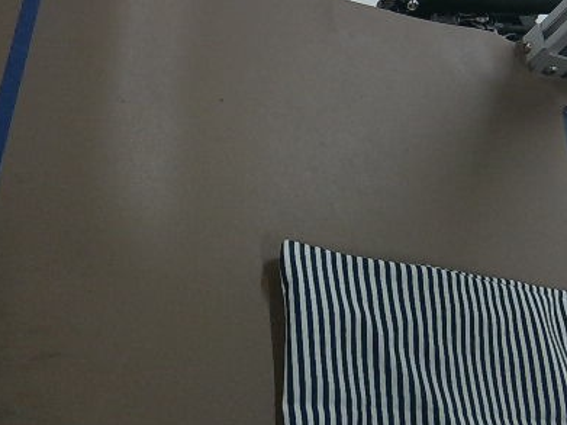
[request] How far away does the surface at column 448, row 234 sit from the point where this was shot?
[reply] 436 millimeters
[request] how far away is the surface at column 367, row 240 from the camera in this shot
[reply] 413 millimeters
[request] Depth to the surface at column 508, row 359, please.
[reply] 407 millimeters
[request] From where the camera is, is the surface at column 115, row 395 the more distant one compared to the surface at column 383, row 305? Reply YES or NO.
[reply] NO
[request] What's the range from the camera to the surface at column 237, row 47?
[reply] 443 millimeters
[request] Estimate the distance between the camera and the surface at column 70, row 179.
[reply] 364 millimeters
